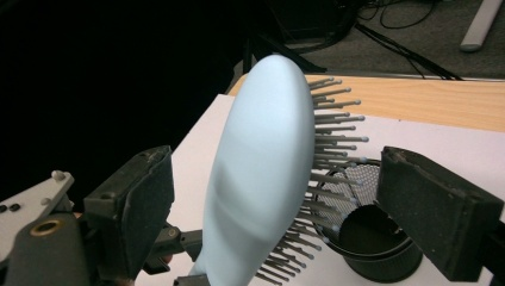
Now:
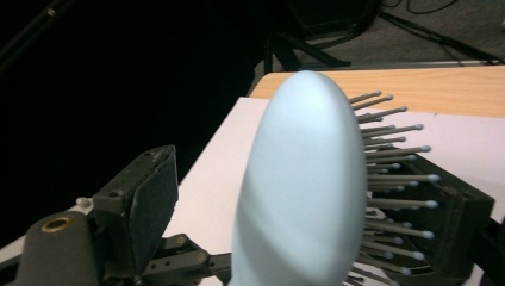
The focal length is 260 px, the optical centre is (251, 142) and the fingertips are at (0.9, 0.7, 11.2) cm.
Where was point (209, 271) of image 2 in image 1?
[179, 245]
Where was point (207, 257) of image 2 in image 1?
[179, 234]
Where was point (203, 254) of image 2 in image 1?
[174, 230]
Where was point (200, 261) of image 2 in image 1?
[172, 237]
